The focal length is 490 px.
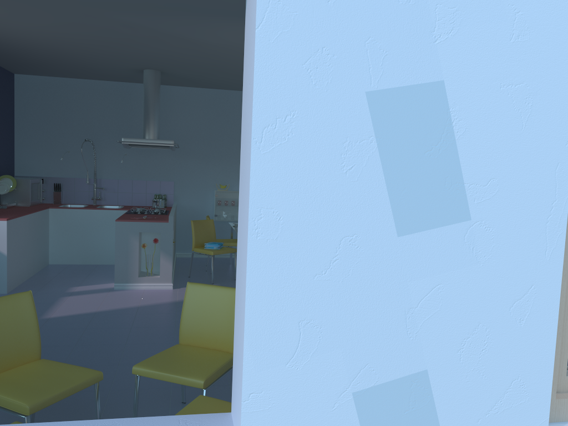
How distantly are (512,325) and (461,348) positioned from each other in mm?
137

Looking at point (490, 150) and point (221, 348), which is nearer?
point (490, 150)

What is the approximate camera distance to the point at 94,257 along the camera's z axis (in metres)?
6.52

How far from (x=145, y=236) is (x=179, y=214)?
167 cm

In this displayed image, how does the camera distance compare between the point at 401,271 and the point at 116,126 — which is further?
the point at 116,126

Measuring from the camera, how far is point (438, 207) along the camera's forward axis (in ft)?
3.60

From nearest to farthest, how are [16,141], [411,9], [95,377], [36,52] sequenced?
1. [411,9]
2. [95,377]
3. [36,52]
4. [16,141]

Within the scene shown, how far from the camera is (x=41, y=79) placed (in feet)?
22.2

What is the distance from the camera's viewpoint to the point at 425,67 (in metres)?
1.06

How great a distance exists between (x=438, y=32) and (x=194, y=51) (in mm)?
4257

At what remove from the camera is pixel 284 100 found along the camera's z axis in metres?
1.01

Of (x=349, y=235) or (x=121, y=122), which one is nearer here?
(x=349, y=235)

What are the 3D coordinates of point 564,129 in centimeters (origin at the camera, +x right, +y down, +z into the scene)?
(65, -19, 114)

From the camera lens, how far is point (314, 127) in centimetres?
103

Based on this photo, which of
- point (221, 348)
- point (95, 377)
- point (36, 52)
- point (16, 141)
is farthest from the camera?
point (16, 141)

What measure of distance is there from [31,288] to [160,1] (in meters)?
3.35

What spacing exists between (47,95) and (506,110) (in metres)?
6.95

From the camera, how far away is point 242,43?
4.56m

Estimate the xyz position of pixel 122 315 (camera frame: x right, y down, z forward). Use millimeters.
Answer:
(-1437, 910, 4372)

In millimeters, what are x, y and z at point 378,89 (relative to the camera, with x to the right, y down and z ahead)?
(200, -264, 1046)

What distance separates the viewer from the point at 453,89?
1079mm

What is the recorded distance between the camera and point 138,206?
704cm

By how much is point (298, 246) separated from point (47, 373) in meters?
1.75
